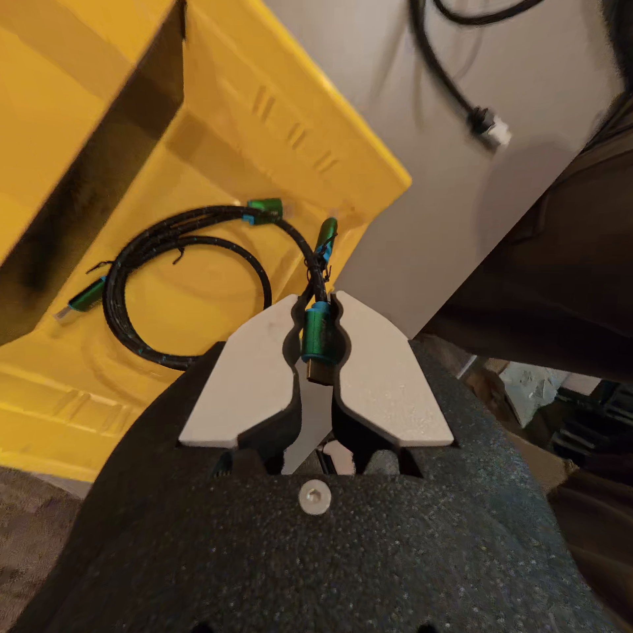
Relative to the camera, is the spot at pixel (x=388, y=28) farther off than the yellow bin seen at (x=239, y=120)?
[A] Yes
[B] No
A
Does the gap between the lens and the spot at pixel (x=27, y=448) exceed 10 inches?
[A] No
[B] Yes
A
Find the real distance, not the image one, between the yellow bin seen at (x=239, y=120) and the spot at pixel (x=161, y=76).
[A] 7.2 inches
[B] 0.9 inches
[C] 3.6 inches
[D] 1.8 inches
D
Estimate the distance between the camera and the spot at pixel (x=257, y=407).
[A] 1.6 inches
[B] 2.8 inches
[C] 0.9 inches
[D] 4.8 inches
B
